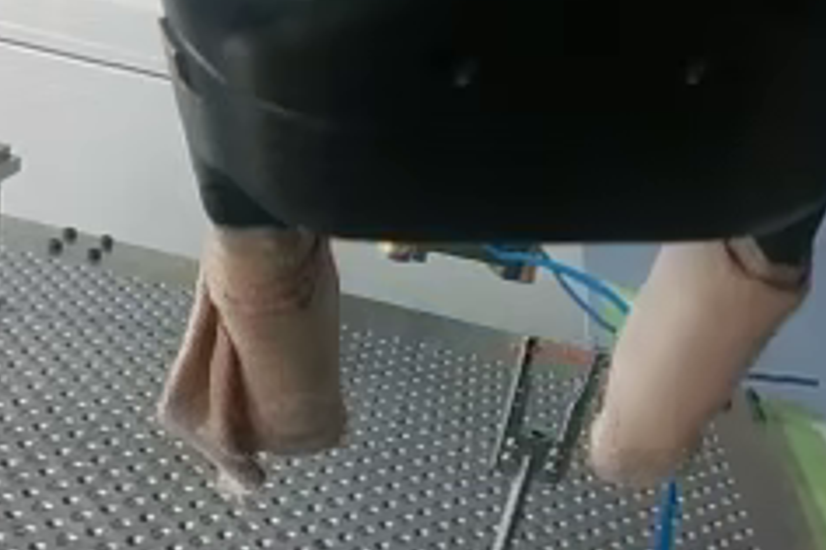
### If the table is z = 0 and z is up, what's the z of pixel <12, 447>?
0.0 inches

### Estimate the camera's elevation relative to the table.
13.4 inches

